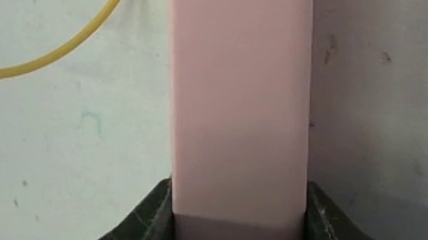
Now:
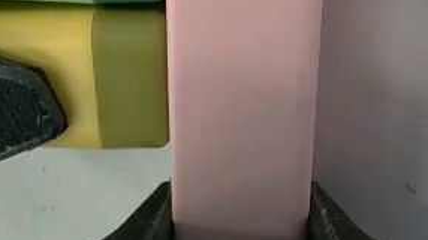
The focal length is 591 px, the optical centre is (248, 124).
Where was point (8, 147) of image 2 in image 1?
moved
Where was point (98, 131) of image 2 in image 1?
moved
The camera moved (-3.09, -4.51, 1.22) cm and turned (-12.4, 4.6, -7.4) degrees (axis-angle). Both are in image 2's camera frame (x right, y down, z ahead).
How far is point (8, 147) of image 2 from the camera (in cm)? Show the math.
In image 1: it moved, so can't triangulate
Estimated depth ≈ 10.4 cm
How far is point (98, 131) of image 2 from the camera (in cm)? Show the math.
In image 1: it moved, so can't triangulate
Estimated depth ≈ 11.2 cm
